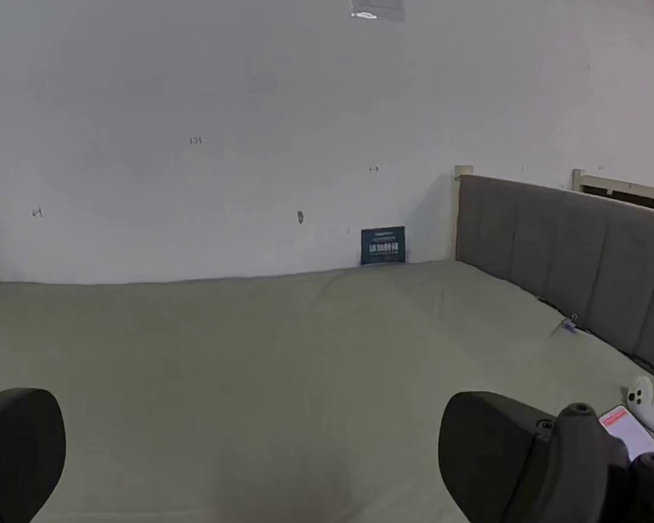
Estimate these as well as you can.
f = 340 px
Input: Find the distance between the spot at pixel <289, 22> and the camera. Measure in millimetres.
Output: Maybe 938 mm.
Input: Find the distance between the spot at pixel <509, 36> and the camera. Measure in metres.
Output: I'd say 1.150 m.
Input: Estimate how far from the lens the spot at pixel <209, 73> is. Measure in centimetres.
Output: Approximately 92.6 cm.
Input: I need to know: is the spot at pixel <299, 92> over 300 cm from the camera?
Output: No.
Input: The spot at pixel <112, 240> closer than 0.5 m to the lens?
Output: No.
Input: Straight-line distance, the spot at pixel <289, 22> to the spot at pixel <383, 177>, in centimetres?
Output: Close to 63.7 cm.
